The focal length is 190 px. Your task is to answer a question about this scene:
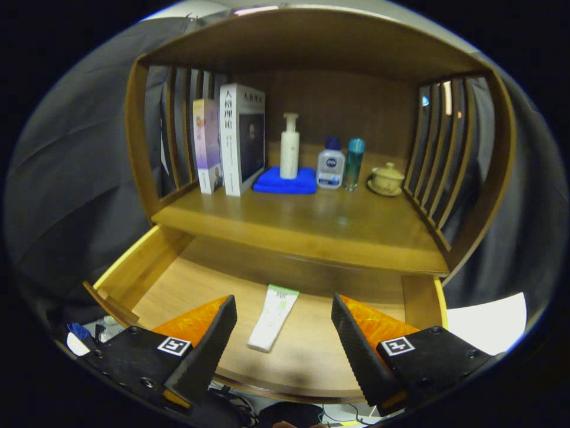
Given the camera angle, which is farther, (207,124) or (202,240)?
(202,240)

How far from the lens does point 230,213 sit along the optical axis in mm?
338

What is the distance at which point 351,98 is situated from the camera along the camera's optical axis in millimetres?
403

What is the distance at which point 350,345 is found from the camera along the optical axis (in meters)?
0.084

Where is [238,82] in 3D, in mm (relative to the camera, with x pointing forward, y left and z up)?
(426, 136, 435)

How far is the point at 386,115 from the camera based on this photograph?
39.9cm

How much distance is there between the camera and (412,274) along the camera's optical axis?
8.33 inches

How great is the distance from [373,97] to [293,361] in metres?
0.652

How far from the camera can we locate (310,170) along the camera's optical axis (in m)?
0.502

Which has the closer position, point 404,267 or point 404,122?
point 404,267

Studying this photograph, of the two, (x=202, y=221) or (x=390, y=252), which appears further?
(x=202, y=221)

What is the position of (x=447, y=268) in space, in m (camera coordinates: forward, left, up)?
(0.200, -0.240, -0.090)

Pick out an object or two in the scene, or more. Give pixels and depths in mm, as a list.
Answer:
- countertop [319, 228]: 301 mm
- folded blue cloth [284, 182]: 412 mm
- pulled-open drawer [164, 280]: 306 mm
- slim teal bottle [354, 163]: 404 mm
- white pump bottle [290, 147]: 414 mm
- lidded teacup [387, 178]: 398 mm

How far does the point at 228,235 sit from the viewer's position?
28.2 cm

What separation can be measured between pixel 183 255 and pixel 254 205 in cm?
20.2

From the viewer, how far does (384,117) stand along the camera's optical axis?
406 millimetres

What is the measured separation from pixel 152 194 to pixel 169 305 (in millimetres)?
236

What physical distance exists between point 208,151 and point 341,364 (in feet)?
1.574
